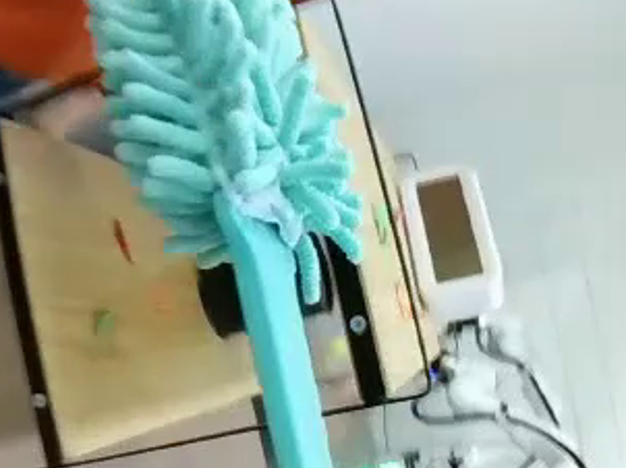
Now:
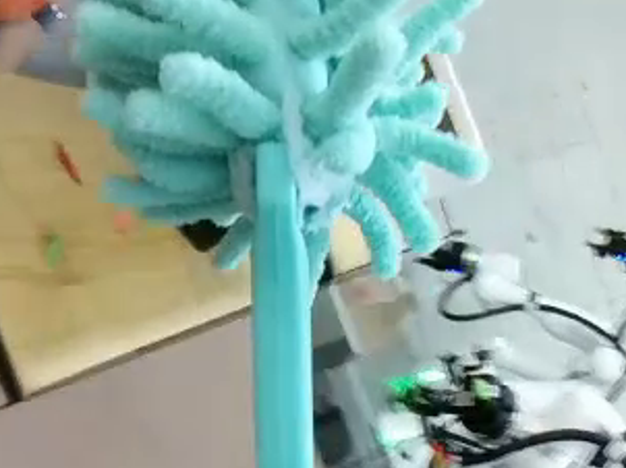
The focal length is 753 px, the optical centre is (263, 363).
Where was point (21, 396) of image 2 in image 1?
[61, 463]
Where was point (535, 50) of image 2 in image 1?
[537, 169]
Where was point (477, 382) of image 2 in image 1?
out of view
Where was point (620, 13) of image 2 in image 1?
[625, 141]
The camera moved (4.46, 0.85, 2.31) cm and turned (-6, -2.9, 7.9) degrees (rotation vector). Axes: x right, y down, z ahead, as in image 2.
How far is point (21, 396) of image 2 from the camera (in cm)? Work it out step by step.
In image 1: (61, 463)
Lens distortion: too large to triangulate
Depth ≈ 38.2 cm
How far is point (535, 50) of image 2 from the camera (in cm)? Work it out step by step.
In image 1: (537, 169)
Lens distortion: too large to triangulate
Depth ≈ 329.3 cm
